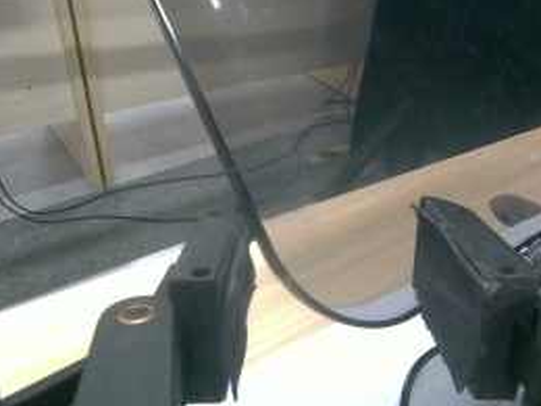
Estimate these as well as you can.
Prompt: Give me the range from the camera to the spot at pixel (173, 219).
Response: 134cm

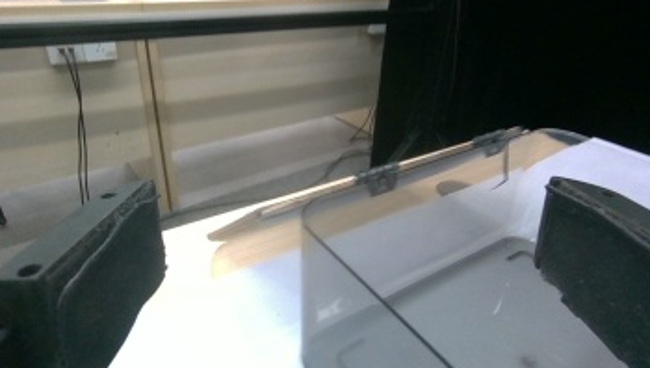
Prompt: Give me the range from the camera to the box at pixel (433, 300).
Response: 28cm

